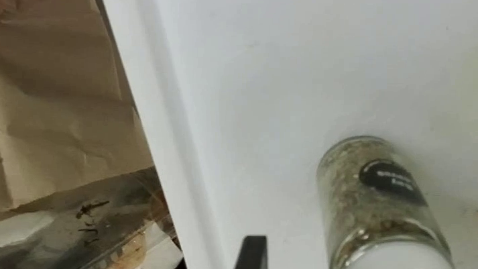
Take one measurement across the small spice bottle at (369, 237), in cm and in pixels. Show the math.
Actual span ~ 3.9 cm
Edges: (326, 247), (436, 224)
Span in pixels = sqrt((436 - 326)**2 + (247 - 224)**2) = 112 px
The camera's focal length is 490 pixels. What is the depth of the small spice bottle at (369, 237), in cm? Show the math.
Distance = focal length * actual span / span in pixels = 490 * 3.9 / 112 = 17.1 cm
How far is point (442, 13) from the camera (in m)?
0.205
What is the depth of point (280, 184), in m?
0.241
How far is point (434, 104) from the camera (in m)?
0.224
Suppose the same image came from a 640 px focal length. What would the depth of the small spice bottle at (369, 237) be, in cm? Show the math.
Distance = focal length * actual span / span in pixels = 640 * 3.9 / 112 = 22.3 cm
